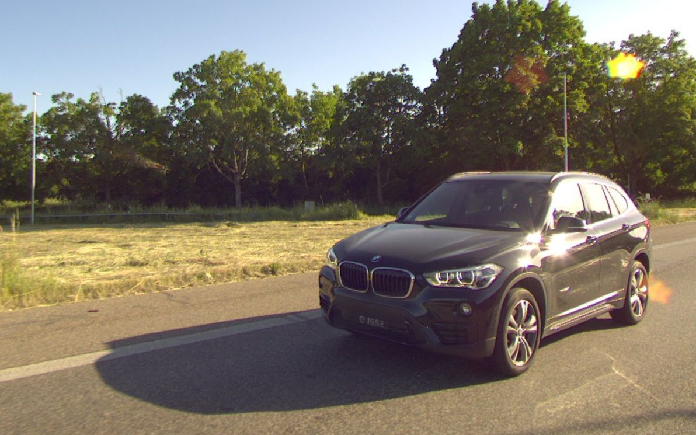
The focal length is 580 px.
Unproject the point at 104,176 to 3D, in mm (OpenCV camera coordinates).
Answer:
(-23148, -3731, 52505)

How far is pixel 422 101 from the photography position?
47.5m

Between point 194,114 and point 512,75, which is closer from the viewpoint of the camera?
point 512,75

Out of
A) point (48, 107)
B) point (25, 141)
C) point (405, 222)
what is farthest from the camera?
point (25, 141)

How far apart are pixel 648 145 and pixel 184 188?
42.9 meters

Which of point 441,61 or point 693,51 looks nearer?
point 441,61

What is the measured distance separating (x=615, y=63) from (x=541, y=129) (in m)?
14.1

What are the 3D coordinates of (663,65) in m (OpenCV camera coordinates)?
(25.64, -12.07, 50.65)

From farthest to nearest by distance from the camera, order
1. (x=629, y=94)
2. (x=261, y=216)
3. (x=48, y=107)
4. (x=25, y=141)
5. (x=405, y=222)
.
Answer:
1. (x=629, y=94)
2. (x=25, y=141)
3. (x=48, y=107)
4. (x=261, y=216)
5. (x=405, y=222)

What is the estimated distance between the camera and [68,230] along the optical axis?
1131 inches

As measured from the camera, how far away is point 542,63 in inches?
1728

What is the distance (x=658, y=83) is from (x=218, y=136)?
3736cm

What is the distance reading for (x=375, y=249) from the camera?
5.29 metres

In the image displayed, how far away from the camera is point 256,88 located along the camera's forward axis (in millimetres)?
44526

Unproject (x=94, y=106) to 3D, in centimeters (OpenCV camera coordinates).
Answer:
(-2134, -896, 4622)

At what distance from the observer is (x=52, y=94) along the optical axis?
43.6m

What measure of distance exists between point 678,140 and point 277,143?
3674 centimetres

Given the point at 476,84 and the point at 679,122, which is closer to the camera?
the point at 476,84

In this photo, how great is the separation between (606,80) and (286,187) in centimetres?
2982

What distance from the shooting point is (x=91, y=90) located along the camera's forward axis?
4576 cm

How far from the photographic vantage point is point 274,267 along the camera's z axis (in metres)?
9.68

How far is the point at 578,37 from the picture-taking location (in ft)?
156

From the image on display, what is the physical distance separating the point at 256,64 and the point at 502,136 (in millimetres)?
20965
